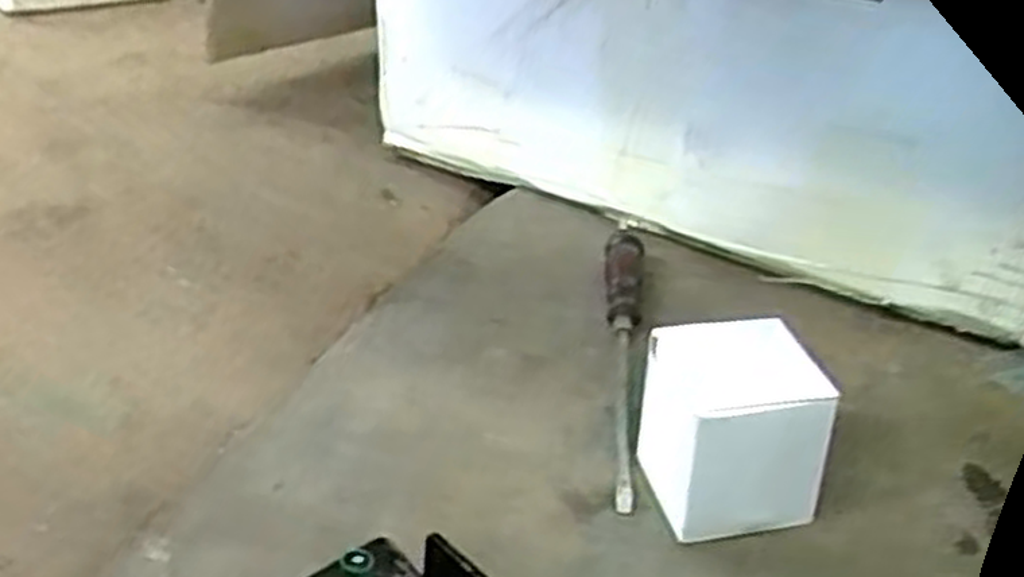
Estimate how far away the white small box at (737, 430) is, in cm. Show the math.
Edges: (737, 319), (737, 536)
Physical span across the view: about 10.4 cm
Span in the image = 536 - 319 = 217 px
Focal length: about 1050 px
Distance from the camera = focal length * physical span / span in the image = 1050 * 10.4 / 217 = 50.3 cm
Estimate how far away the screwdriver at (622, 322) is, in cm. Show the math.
Edges: (624, 230), (624, 515)
Physical span across the view: about 16.6 cm
Span in the image = 515 - 230 = 285 px
Distance from the camera = focal length * physical span / span in the image = 1050 * 16.6 / 285 = 61.2 cm
